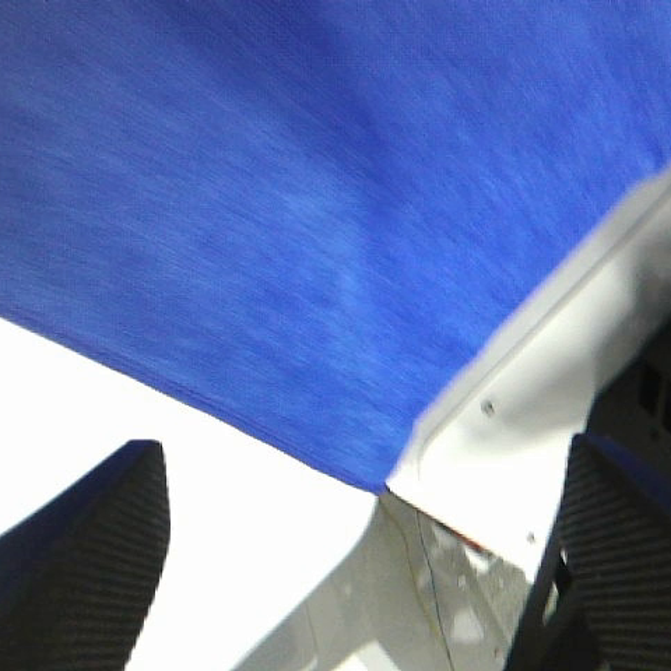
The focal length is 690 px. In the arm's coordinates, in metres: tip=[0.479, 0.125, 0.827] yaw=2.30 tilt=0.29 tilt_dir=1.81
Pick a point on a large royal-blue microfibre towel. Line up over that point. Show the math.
Large royal-blue microfibre towel: pixel (270, 211)
Going straight down, the gripper lands at: (279, 267)
Offset right in the picture ≈ -0.002 m
Offset up in the picture ≈ 0.017 m
Picture right, in the arm's axes = (cos(yaw), sin(yaw)) = (cos(2.30), sin(2.30)) = (-0.666, 0.746)
Picture up, in the arm's axes = (-sin(yaw), cos(yaw)) = (-0.746, -0.666)
Move = offset right × picture right + offset up × picture up = -0.002 × (-0.666, 0.746) + 0.017 × (-0.746, -0.666) = (-0.011, -0.013) m
Goal = tip + move = (0.479, 0.125) + (-0.011, -0.013) = (0.468, 0.112) m
Distance to move = √((-0.011)² + (-0.013)²) = 0.017 m
Lined up already (within 0.02 m)? 0.017 < 0.02, so yes
